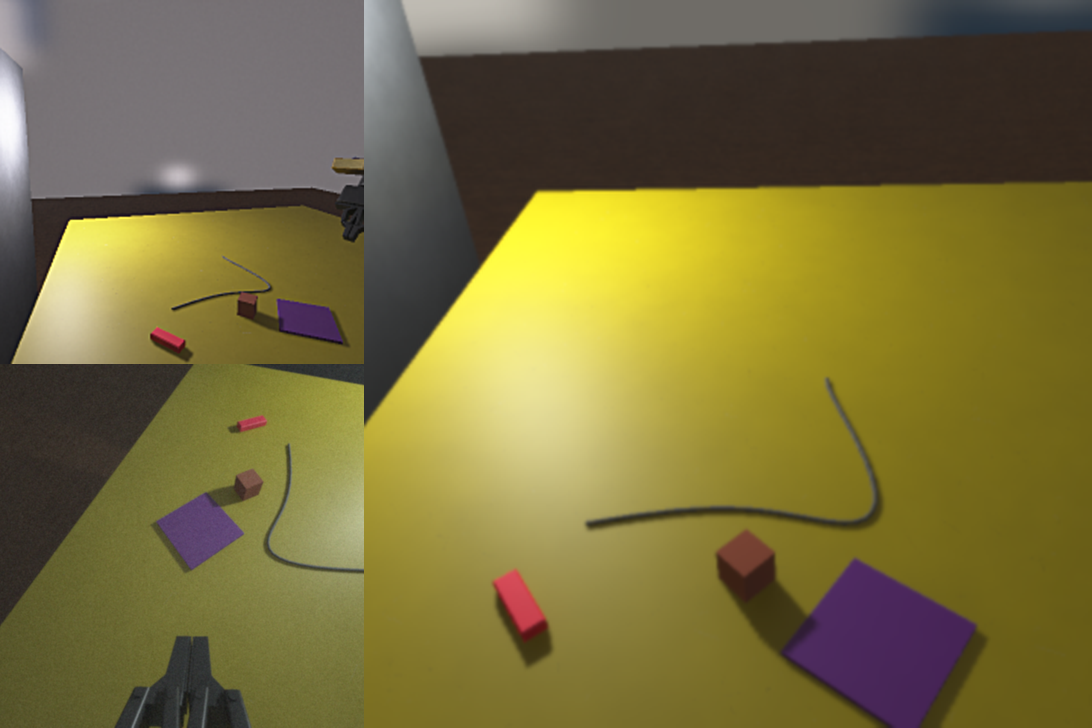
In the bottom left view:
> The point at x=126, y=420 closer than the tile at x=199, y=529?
no
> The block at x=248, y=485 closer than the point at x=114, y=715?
no
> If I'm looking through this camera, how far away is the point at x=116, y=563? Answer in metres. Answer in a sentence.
Measured from the camera, the point at x=116, y=563 is 0.294 m away.
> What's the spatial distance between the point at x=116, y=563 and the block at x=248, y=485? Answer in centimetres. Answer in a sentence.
The distance separating the point at x=116, y=563 and the block at x=248, y=485 is roughly 23.0 cm.
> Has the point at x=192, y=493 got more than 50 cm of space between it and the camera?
no
